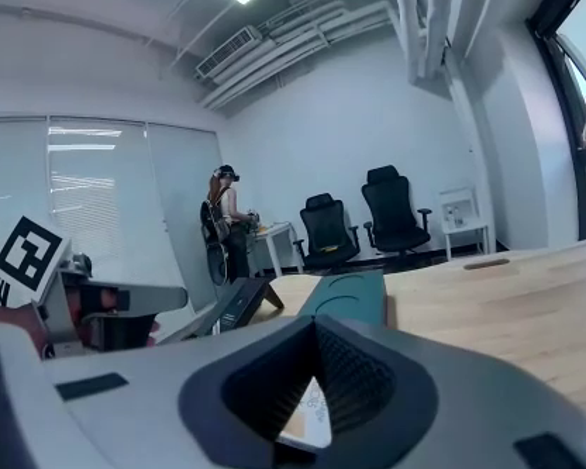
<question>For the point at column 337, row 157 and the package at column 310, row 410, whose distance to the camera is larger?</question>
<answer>point at column 337, row 157</answer>
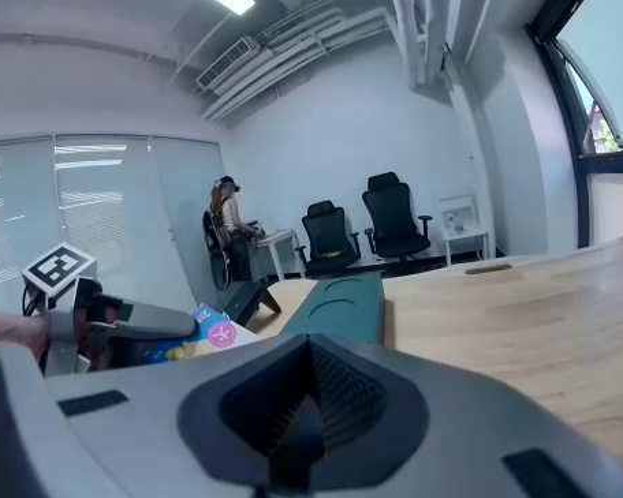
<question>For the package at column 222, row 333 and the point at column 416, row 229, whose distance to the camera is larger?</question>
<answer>point at column 416, row 229</answer>
